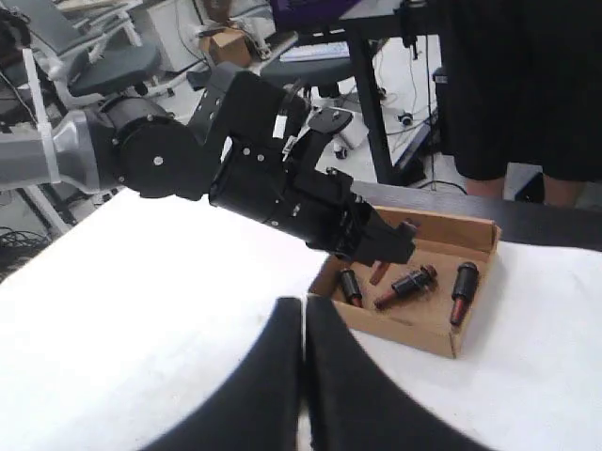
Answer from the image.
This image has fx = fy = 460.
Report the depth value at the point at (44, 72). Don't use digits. Two hundred two centimetres.
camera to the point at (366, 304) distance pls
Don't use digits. Fifty centimetres.
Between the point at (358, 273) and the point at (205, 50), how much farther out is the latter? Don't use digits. Two hundred ninety-one centimetres.
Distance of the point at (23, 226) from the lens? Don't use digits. Two hundred forty-two centimetres.
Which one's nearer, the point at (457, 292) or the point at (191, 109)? The point at (457, 292).
